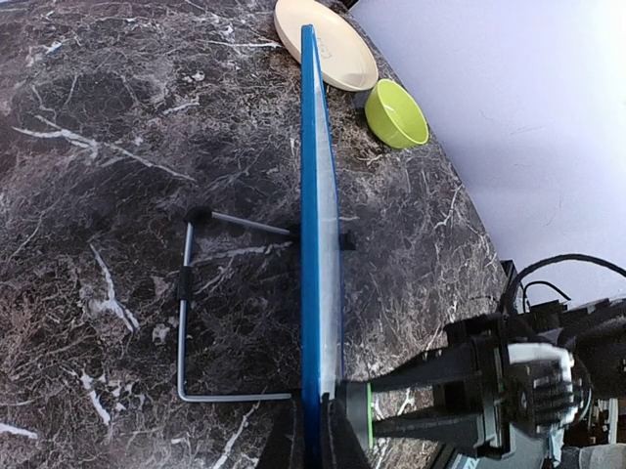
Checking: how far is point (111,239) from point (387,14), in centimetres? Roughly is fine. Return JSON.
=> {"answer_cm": 74}
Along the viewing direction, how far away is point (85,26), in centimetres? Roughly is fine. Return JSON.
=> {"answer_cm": 25}
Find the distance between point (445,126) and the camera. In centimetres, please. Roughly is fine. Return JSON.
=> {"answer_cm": 67}
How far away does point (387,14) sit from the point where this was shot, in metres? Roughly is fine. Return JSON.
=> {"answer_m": 0.63}
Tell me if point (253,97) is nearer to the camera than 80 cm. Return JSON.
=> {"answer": true}
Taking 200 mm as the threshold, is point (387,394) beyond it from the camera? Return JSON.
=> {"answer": true}
